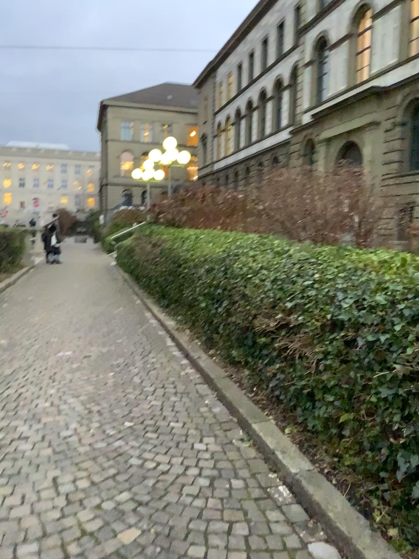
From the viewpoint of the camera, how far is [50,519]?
2.30 m

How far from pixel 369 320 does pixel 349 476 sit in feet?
2.77

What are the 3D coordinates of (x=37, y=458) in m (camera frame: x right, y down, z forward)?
(-1.08, 1.16, 2.90)

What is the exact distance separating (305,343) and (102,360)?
239 centimetres

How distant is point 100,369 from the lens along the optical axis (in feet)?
15.1

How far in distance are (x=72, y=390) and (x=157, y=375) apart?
80 cm

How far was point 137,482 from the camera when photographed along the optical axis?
263 centimetres

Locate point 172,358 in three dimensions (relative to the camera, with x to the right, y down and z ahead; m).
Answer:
(-0.39, 0.90, 4.93)

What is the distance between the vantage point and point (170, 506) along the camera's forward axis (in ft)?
7.92

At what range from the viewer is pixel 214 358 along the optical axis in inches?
188

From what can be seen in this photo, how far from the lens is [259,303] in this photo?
4211mm

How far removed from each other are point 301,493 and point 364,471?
0.36 metres

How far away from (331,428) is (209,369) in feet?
6.29

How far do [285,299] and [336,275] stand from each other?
20.0 inches

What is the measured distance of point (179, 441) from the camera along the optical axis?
10.3ft

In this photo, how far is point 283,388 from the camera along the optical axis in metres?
3.43

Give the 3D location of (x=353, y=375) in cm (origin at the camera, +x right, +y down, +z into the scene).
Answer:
(83, 58, 263)

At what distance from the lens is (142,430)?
130 inches

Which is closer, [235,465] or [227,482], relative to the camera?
[227,482]
